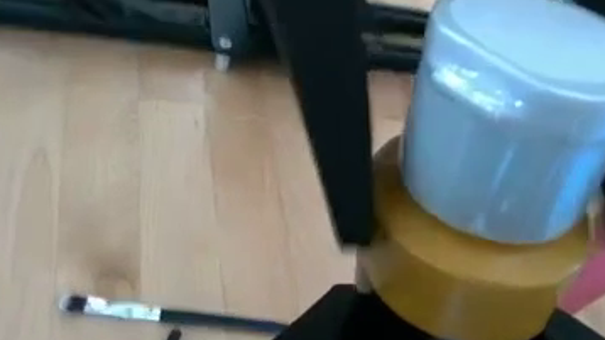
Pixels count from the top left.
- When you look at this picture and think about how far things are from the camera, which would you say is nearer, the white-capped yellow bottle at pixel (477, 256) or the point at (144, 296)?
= white-capped yellow bottle at pixel (477, 256)
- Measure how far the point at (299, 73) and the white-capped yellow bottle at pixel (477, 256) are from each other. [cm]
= 3.1
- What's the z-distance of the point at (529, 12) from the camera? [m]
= 0.066
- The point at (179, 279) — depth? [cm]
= 34.9
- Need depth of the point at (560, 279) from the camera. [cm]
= 6.7
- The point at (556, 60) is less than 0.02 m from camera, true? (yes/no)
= no
